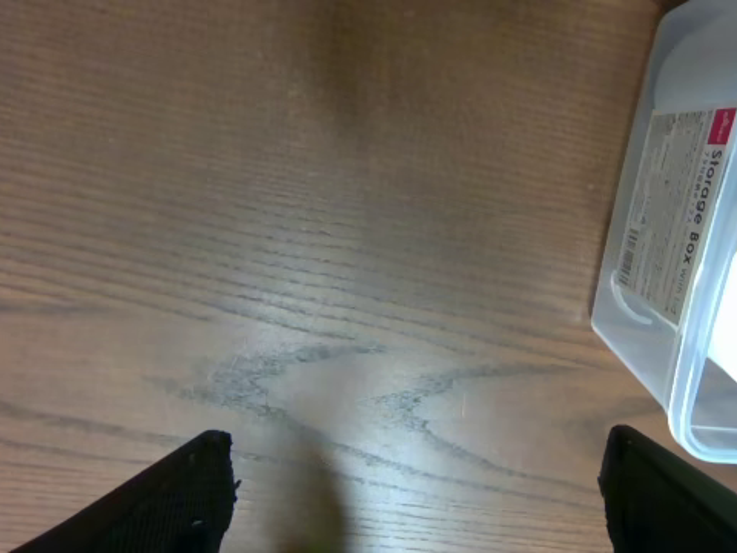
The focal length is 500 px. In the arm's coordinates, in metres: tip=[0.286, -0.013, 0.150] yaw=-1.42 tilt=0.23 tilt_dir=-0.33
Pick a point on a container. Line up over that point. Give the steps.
Container: pixel (713, 92)
Spot straight below the gripper: (370, 263)
Error right in the image ≈ 0.128 m
Error up in the image ≈ 0.080 m
Image right, in the arm's axes = (cos(yaw), sin(yaw)) = (cos(-1.42), sin(-1.42)) = (0.150, -0.989)
Image up, in the arm's axes = (-sin(yaw), cos(yaw)) = (0.989, 0.150)
Move = error right × image right + error up × image up = 0.128 × (0.150, -0.989) + 0.080 × (0.989, 0.150) = (0.098, -0.115) m
New position = tip + move = (0.286, -0.013) + (0.098, -0.115) = (0.384, -0.128) m
Distance to move = √(0.098² + (-0.115)²) = 0.151 m
Lined up already (within 0.02 m)? 0.151 ≥ 0.02, so no
